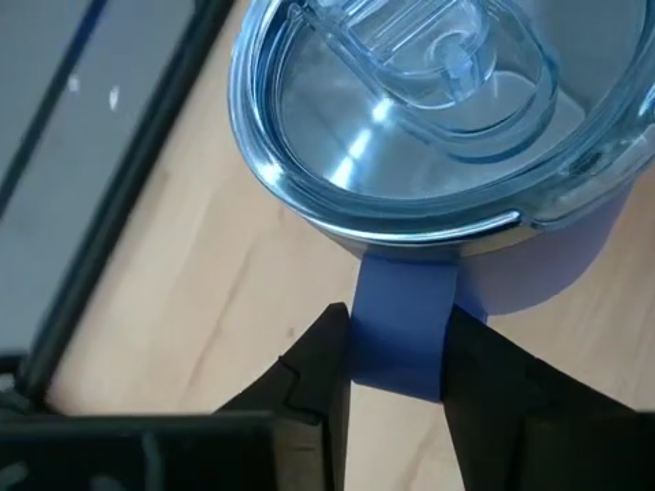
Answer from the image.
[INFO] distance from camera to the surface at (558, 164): 82mm
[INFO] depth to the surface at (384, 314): 95mm
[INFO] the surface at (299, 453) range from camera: 46mm
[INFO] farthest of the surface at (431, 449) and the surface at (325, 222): the surface at (431, 449)
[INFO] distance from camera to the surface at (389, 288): 98mm
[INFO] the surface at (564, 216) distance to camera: 82mm
